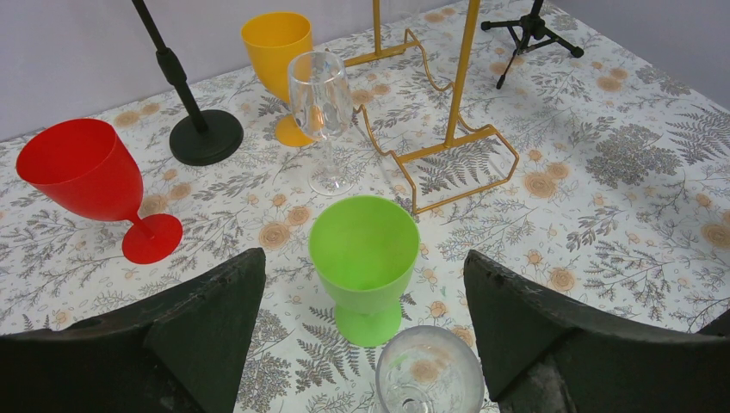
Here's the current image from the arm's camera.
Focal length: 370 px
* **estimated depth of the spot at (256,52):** 433 millimeters.
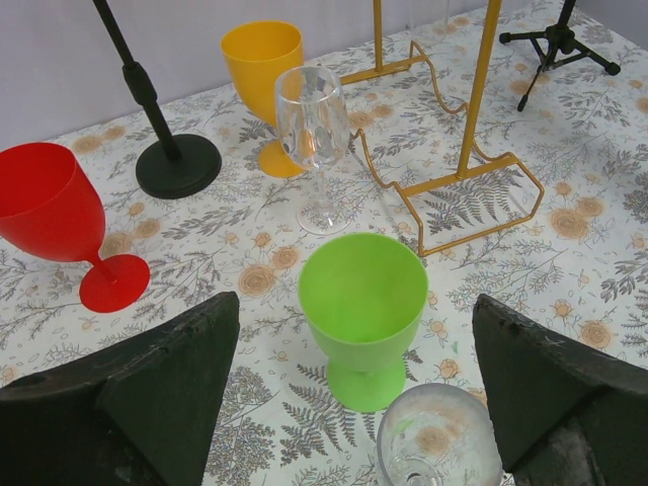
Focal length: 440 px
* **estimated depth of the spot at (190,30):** 630 millimeters.
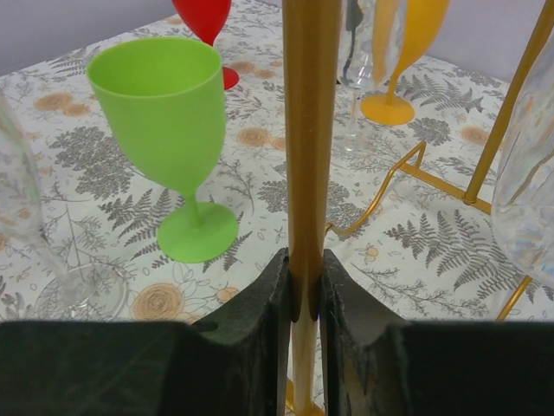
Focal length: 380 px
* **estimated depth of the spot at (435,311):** 301 millimeters.
